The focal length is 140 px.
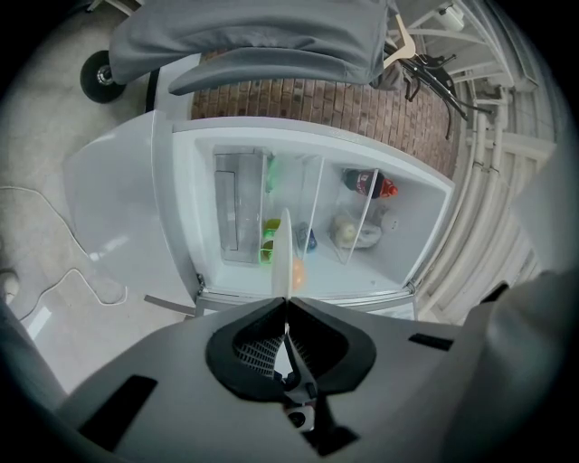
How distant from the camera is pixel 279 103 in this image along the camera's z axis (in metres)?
0.599

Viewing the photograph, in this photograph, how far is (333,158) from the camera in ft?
1.410

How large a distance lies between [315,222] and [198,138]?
2.162 ft

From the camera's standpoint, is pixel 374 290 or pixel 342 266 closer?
pixel 374 290

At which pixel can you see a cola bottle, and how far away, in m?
(366, 184), 0.451 m

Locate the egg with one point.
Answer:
(298,271)

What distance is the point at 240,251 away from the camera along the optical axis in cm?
45.8

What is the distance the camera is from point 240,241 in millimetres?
443

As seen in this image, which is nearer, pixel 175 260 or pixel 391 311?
pixel 175 260

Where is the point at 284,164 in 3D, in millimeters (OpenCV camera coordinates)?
(-14, -315, 617)

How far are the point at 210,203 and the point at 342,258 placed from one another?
0.562 m

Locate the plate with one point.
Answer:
(284, 254)

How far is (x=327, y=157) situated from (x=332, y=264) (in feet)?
1.356

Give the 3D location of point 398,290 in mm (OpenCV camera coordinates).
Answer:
(441, 242, 430)

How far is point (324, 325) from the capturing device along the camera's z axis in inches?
2.60

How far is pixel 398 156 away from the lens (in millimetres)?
244

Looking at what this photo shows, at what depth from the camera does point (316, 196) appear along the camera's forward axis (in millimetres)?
408

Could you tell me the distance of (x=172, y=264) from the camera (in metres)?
0.256

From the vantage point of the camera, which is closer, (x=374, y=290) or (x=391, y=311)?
(x=391, y=311)

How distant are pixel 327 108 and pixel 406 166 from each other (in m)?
0.650
